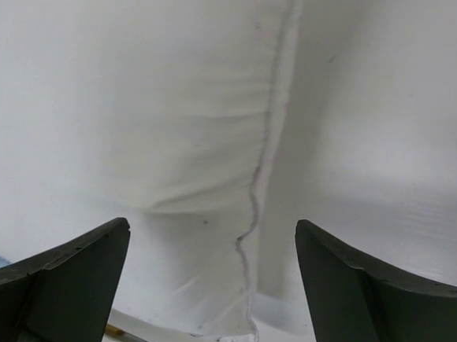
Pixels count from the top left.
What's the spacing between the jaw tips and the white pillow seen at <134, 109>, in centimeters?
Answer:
Something like 22.1 centimeters.
